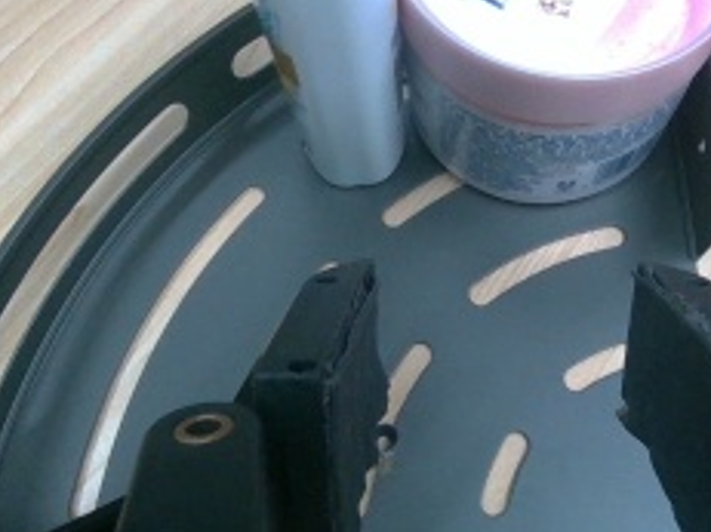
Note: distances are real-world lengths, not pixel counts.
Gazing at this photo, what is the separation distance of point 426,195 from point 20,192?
0.142 meters

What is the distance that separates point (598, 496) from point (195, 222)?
0.518ft

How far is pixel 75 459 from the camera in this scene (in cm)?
21.2

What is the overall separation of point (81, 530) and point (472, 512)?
0.143 meters

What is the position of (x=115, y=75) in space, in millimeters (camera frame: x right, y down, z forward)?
(-88, -71, 266)

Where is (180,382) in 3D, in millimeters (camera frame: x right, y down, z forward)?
(-54, 37, 217)

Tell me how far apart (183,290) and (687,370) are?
177 mm

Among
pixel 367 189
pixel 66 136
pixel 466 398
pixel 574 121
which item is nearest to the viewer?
pixel 574 121

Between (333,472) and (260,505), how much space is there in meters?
0.018

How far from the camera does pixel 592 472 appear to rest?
7.48 inches

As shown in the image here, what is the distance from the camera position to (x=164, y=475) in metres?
0.066

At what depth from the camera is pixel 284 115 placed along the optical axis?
0.248 metres

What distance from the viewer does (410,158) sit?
0.237 m

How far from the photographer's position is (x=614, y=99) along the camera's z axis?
0.166 metres

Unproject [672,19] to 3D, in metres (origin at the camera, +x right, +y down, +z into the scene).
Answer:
(0.080, -0.062, 0.162)

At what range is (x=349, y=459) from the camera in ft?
0.270

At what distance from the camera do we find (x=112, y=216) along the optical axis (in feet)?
0.762

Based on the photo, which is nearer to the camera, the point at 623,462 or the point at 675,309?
the point at 675,309

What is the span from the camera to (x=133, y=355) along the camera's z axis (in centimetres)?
22.3

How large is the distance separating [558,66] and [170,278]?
0.141m

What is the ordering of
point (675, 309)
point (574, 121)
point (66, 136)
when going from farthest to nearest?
point (66, 136)
point (574, 121)
point (675, 309)
